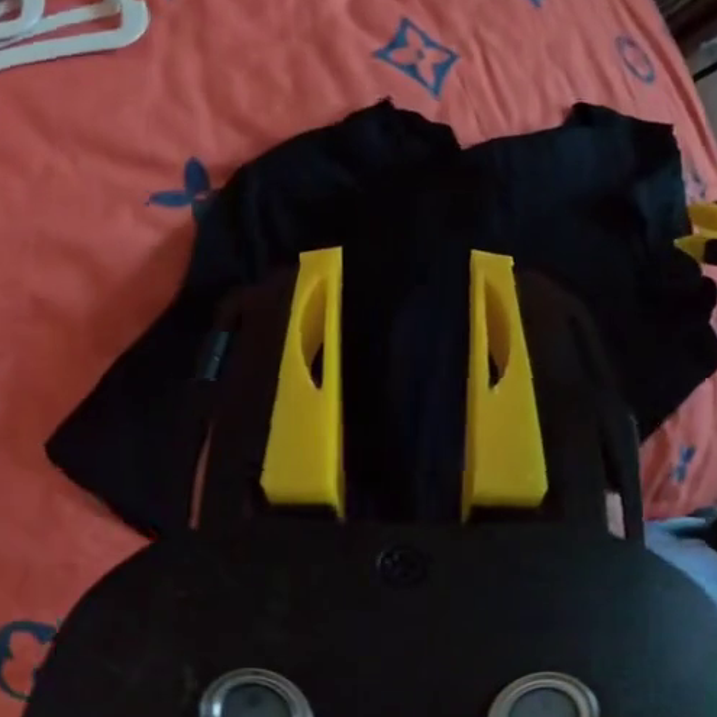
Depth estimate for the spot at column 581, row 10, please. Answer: 30.7 cm
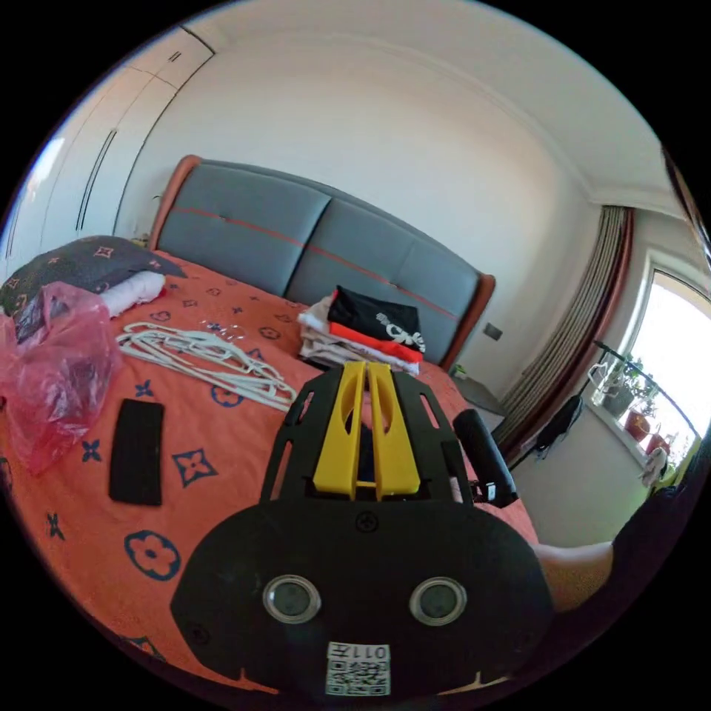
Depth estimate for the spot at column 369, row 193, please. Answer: 105.5 cm
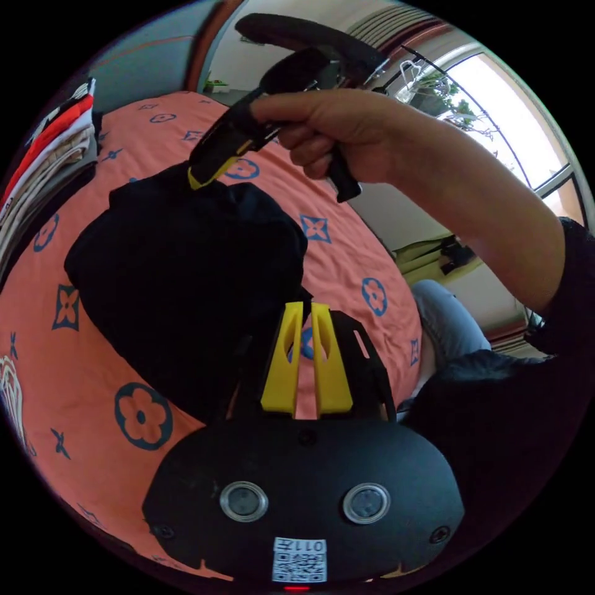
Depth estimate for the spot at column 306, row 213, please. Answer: 28.7 cm
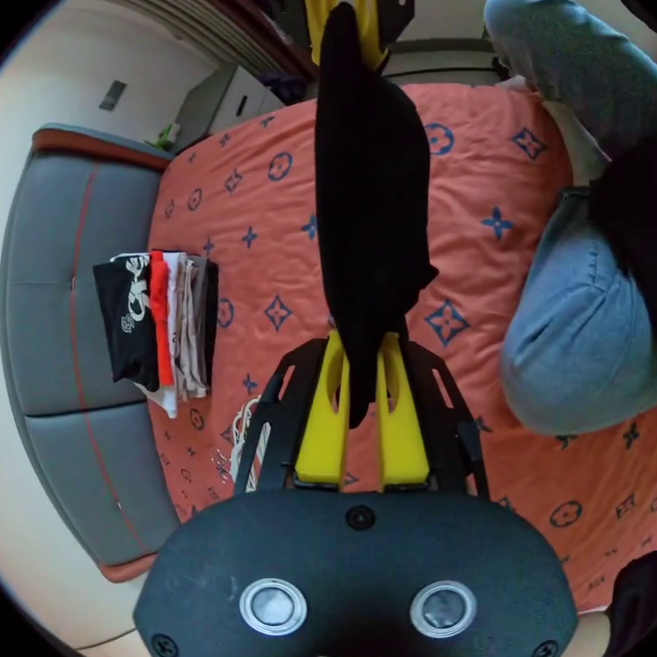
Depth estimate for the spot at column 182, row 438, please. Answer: 79.1 cm
